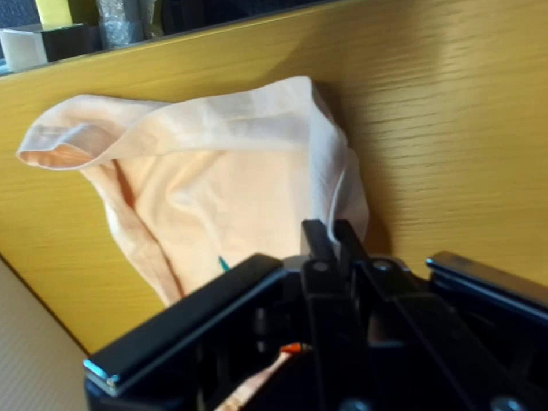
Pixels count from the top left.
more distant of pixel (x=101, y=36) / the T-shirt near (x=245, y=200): pixel (x=101, y=36)
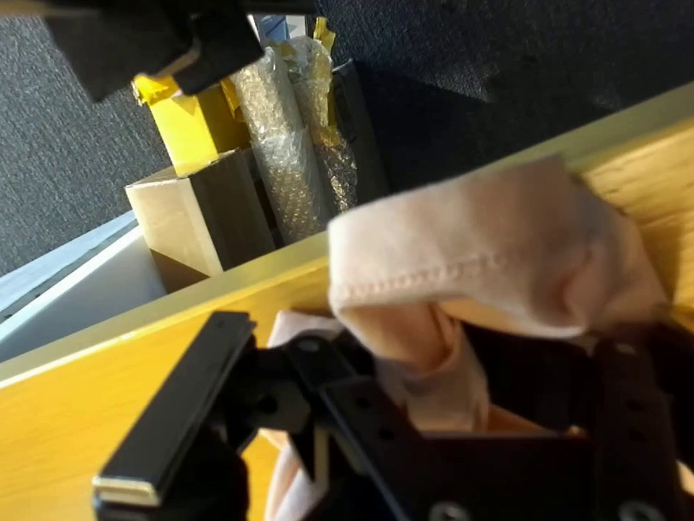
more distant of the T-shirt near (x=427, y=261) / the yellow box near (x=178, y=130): yellow box
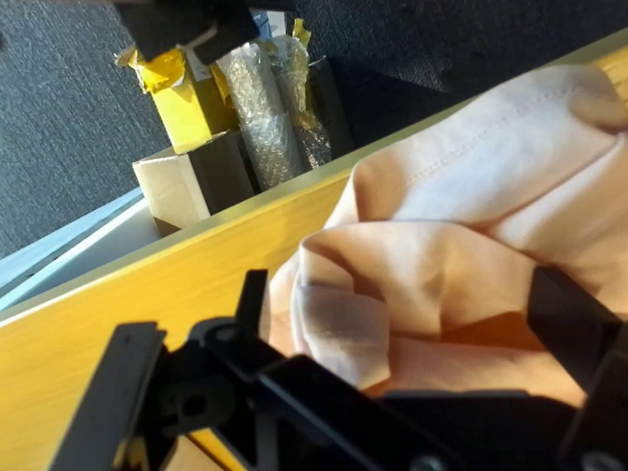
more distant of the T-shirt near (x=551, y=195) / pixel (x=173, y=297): pixel (x=173, y=297)
